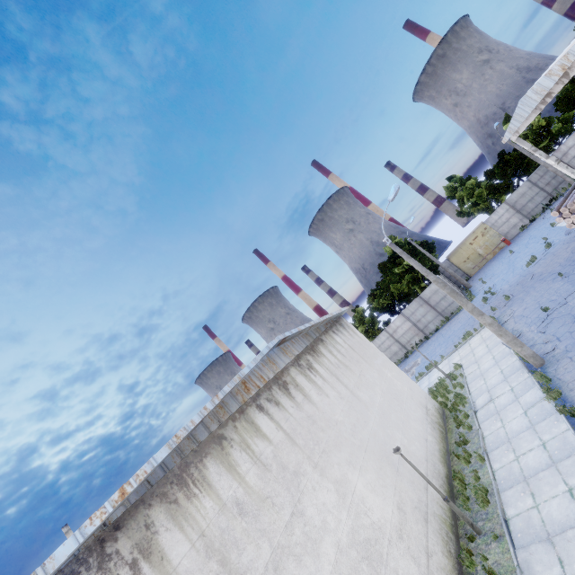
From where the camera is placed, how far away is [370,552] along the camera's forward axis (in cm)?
735

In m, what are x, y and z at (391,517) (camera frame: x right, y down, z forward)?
(3.09, 6.87, 8.57)

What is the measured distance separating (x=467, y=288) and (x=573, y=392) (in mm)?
24905

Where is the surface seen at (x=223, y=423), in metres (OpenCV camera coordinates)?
(-1.72, 3.65, 7.70)

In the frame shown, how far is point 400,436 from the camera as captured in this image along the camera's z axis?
12062 millimetres

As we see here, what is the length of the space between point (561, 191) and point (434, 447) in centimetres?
3435

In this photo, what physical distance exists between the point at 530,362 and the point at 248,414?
1298 centimetres

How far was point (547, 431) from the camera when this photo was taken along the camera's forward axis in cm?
993

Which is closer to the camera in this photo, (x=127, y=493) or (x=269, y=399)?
(x=127, y=493)

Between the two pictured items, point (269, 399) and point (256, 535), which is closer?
point (256, 535)

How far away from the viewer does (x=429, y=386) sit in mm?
21156

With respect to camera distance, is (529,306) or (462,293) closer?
(529,306)

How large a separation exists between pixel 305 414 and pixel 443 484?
6.66m

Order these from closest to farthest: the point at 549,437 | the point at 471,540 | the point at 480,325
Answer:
the point at 471,540
the point at 549,437
the point at 480,325

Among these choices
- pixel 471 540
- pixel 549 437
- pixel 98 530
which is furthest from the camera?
pixel 549 437

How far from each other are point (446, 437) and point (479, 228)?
1192 inches

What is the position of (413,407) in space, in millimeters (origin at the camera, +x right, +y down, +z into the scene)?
(6459, 6137, 14711)

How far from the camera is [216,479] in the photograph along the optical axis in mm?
6539

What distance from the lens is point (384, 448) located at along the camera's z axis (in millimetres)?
10852

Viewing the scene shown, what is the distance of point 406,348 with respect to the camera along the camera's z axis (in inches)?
1307

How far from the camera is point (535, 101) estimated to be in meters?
16.3

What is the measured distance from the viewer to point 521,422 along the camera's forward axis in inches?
441

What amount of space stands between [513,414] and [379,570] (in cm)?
870
